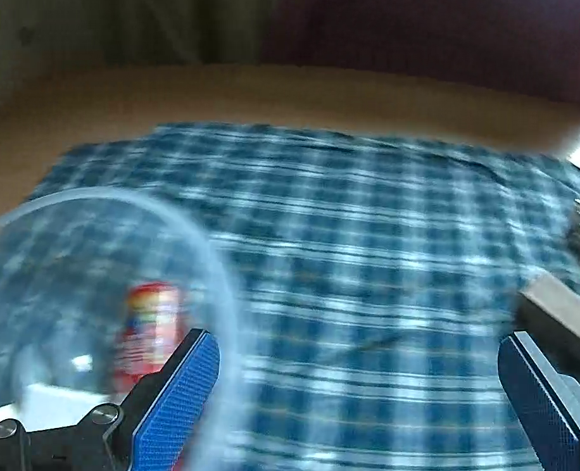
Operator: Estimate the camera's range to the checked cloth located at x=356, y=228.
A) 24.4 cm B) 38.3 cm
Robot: A
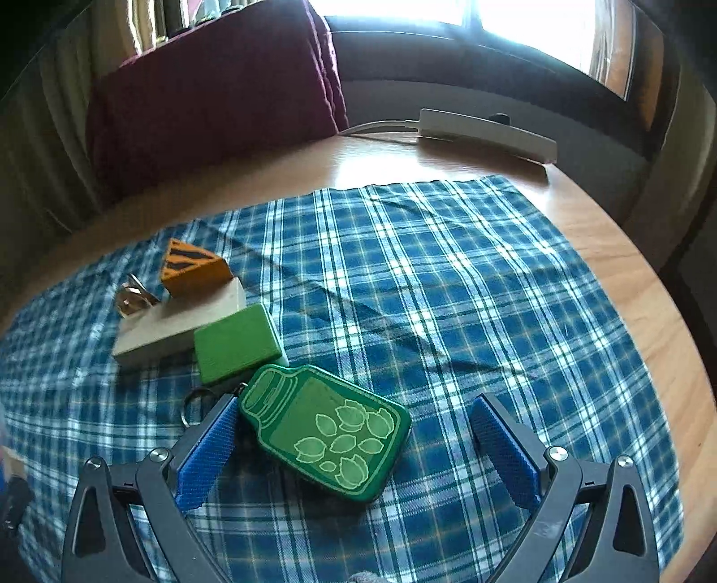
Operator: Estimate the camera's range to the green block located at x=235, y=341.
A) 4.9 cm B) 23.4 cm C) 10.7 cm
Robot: C
